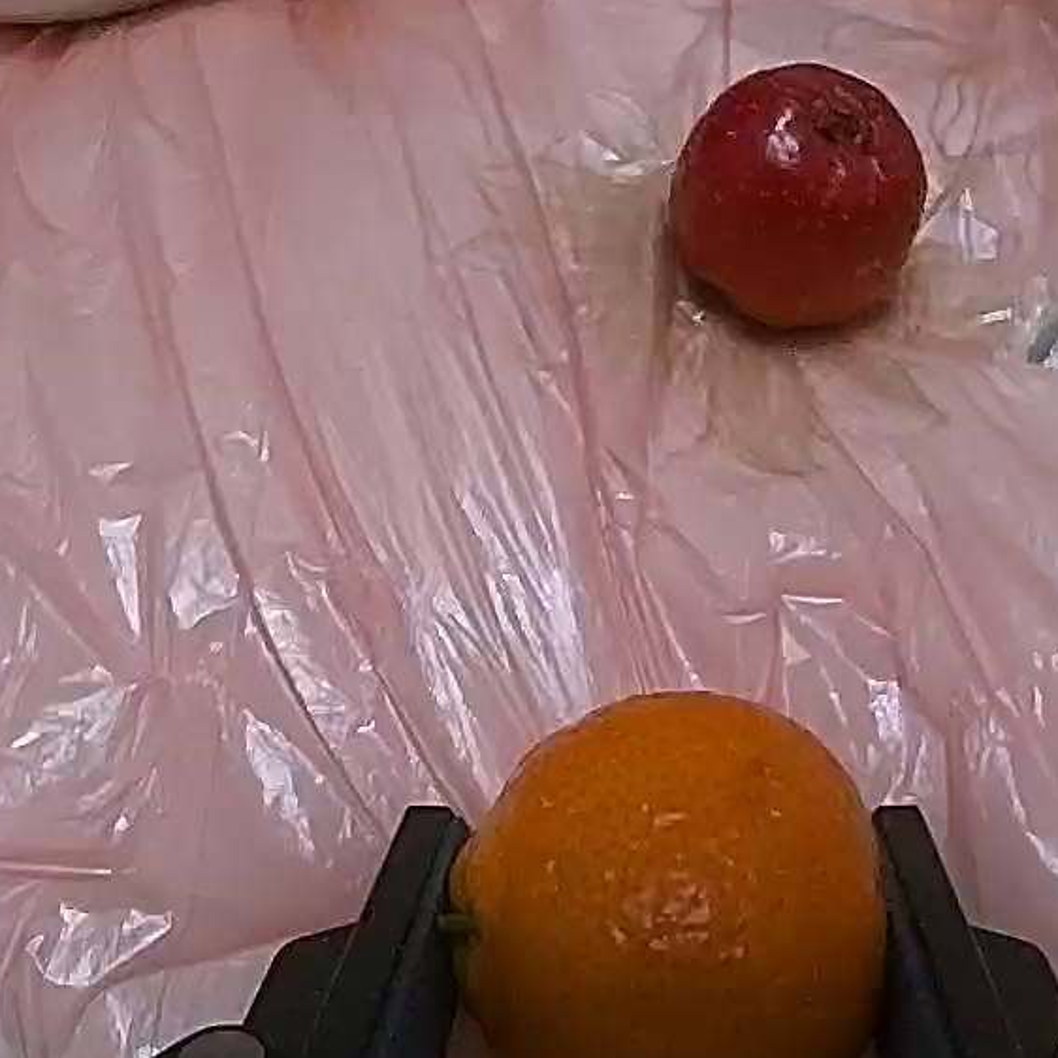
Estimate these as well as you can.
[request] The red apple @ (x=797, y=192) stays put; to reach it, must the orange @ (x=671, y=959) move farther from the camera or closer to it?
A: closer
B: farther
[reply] B
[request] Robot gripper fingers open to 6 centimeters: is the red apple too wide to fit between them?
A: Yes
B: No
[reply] B
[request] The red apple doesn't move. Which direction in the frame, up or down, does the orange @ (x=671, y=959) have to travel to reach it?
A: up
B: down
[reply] A
